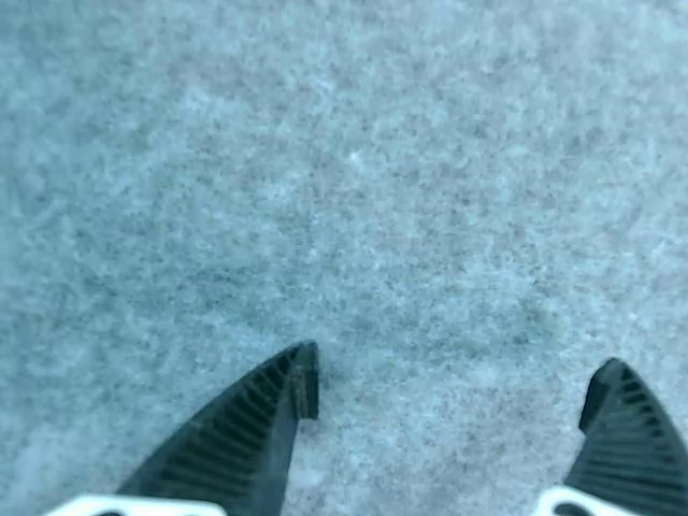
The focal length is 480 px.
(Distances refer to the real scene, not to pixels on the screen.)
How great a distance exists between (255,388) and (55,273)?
5.4 cm

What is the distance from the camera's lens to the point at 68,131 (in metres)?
0.107

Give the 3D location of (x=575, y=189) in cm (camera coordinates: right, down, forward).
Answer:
(5.7, -1.8, 12.7)

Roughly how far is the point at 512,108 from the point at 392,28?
0.117 ft

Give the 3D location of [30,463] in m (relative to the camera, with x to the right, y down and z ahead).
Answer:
(-0.074, 0.047, 0.110)

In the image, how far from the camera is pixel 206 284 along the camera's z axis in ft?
0.374

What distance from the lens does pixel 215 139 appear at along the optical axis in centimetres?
11.2

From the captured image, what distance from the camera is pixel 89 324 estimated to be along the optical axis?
11.1 cm

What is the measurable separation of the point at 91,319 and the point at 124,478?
0.125 feet

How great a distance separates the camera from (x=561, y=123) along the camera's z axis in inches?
4.93

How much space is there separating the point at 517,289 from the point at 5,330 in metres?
0.121

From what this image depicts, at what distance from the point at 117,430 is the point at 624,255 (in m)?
0.134

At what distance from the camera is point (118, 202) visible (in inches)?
4.32

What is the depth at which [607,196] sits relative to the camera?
128 mm

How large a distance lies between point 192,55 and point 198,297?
5.5 cm

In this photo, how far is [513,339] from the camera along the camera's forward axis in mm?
126

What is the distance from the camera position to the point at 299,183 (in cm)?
11.5

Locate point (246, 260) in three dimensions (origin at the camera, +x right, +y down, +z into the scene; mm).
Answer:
(-26, 1, 115)
